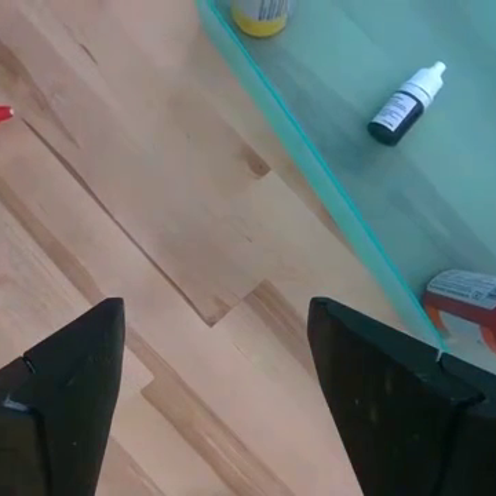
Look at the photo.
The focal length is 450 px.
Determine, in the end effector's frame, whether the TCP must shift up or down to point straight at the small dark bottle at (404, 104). up
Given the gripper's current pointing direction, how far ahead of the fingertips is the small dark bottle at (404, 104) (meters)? 0.147 m
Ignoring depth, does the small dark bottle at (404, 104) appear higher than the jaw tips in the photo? yes
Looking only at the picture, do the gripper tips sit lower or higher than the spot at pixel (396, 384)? higher
